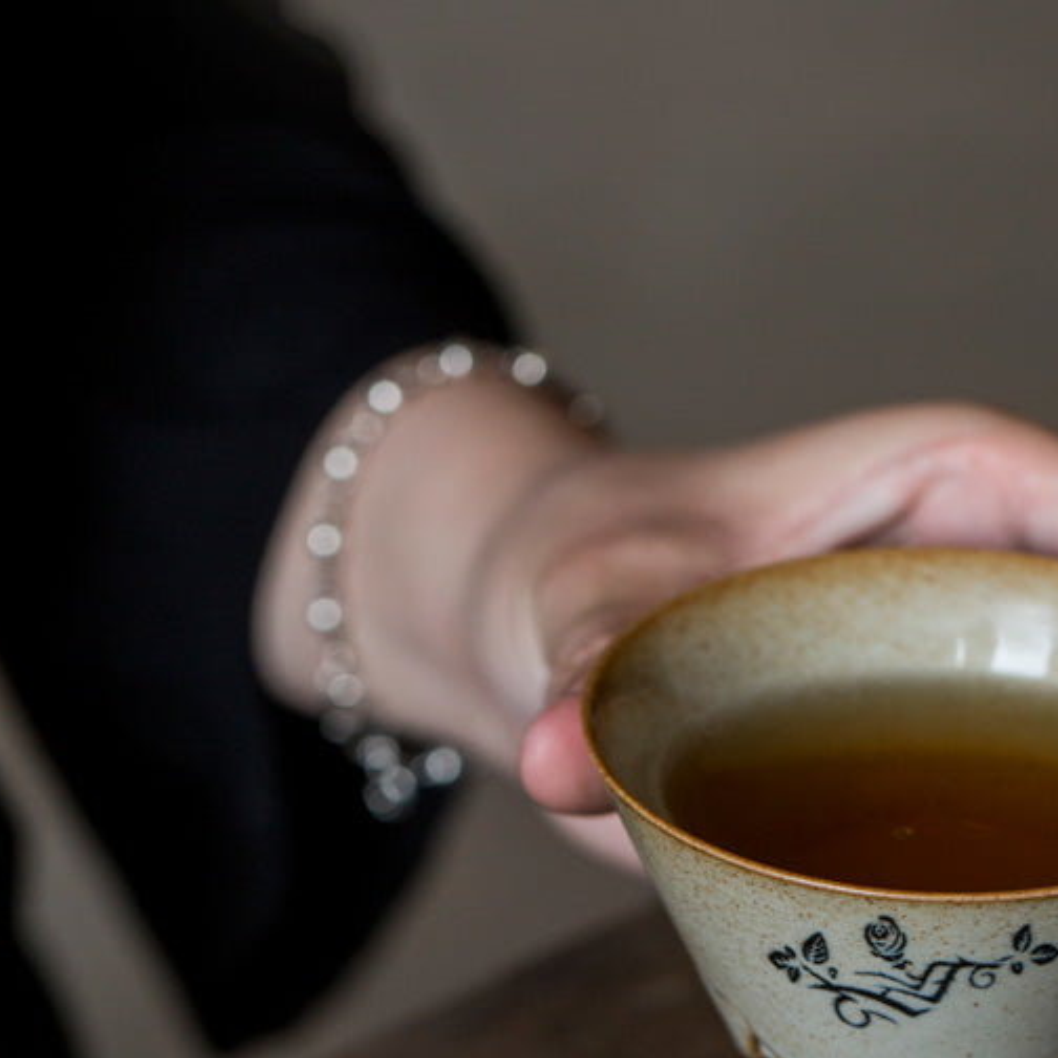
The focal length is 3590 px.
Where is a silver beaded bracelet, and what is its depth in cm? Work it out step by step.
Position in the image: (326, 548)
Edge pixels: (368, 809), (443, 343)
Apparent size = √((443 - 368)² + (809 - 343)²) = 472 px
Actual size ≈ 6.7 cm
Depth = focal length · actual size / apparent size = 3590 · 6.7 / 472 = 51.0 cm
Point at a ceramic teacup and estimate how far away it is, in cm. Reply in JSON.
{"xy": [937, 954], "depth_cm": 36.0}
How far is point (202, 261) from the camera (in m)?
0.512
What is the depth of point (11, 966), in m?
0.536
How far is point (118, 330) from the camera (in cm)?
51.4
